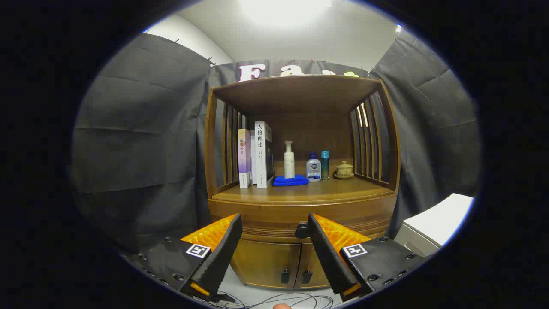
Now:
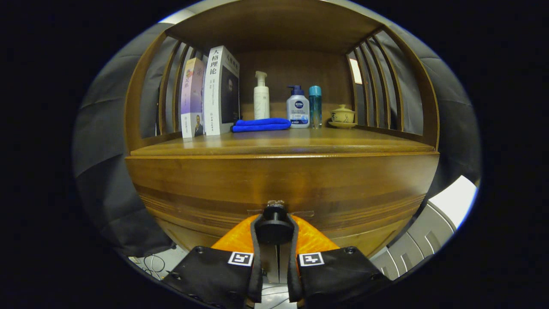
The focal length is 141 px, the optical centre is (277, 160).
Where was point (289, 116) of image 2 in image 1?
[307, 174]
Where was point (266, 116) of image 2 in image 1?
[293, 174]
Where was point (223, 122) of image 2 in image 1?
[267, 179]
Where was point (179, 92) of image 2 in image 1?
[233, 152]
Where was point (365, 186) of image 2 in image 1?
[342, 215]
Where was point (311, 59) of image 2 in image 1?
[322, 123]
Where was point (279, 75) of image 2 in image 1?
[300, 138]
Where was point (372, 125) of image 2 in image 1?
[363, 175]
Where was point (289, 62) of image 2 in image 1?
[306, 127]
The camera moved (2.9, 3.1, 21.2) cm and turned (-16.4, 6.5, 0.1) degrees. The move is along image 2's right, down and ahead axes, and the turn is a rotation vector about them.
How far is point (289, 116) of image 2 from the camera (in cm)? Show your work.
Same point in image 1: (307, 174)
Lens distortion: too large to triangulate
Depth by eye: about 34.6 cm
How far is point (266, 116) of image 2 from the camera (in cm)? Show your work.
Same point in image 1: (293, 174)
Lens distortion: too large to triangulate
Depth by eye: about 35.4 cm
